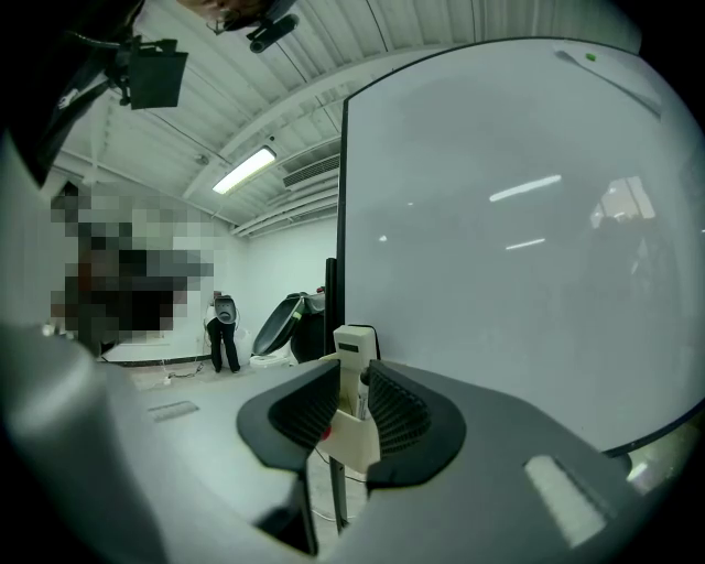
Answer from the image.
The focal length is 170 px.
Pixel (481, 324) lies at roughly 17 cm from the camera.
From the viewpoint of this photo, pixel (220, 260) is 301 cm away.
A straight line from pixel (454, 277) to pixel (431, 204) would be 11 cm long.
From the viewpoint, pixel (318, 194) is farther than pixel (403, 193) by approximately 199 cm.
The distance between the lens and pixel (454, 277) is 19 cm.
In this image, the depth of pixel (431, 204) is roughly 22 cm.
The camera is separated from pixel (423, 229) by 22 cm.
